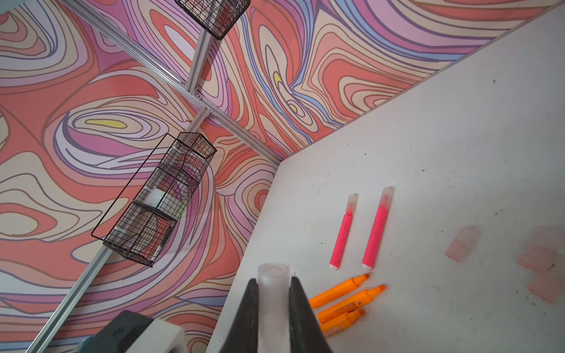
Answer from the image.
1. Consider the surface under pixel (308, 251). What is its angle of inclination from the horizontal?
0 degrees
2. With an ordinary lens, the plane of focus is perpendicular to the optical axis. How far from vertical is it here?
22 degrees
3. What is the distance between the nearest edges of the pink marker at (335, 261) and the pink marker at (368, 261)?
4 cm
